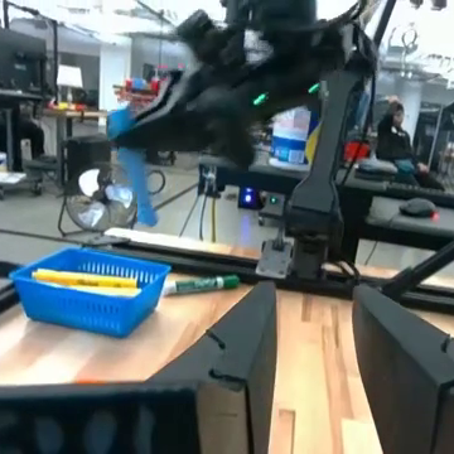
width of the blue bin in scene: 165 mm
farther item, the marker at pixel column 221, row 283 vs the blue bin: The marker
